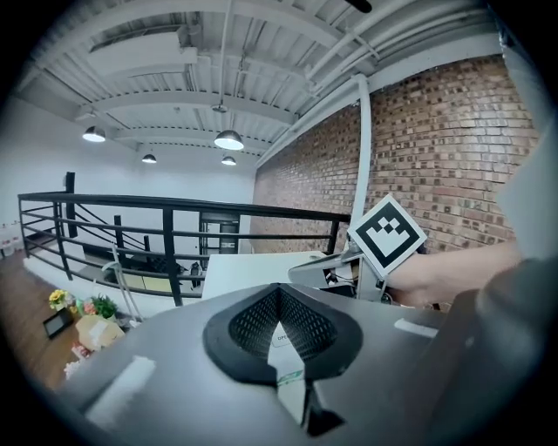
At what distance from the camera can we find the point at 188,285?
350.6cm

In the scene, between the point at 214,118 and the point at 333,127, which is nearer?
the point at 333,127

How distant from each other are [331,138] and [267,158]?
3.361m

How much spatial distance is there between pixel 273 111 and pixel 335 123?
1538 mm

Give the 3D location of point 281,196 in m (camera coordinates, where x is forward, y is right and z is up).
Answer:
(3.133, 0.050, 0.586)

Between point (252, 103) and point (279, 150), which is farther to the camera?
point (279, 150)

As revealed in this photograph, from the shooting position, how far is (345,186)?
1378mm

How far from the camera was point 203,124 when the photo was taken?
3.079 m

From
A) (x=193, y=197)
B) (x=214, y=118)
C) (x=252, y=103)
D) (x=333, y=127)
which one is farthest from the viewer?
(x=193, y=197)

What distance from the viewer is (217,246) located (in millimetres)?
7259

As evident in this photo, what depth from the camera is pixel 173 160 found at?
459.7 cm

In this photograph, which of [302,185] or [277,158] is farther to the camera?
[277,158]

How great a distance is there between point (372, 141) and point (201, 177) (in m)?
6.216

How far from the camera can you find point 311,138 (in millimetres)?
2028

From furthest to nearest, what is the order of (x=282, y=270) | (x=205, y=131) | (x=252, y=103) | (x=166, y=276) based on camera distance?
(x=205, y=131), (x=252, y=103), (x=166, y=276), (x=282, y=270)

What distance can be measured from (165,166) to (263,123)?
4804mm

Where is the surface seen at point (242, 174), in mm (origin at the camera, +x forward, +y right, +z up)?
(5969, -1730, 2202)

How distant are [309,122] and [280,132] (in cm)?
178.4

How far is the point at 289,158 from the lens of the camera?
2.863 m

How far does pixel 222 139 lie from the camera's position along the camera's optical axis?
1.874m

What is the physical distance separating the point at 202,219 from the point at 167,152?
367.6 cm

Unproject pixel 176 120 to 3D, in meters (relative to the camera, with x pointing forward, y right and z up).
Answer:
(2.670, -2.969, 2.907)

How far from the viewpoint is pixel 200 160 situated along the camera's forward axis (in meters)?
5.086
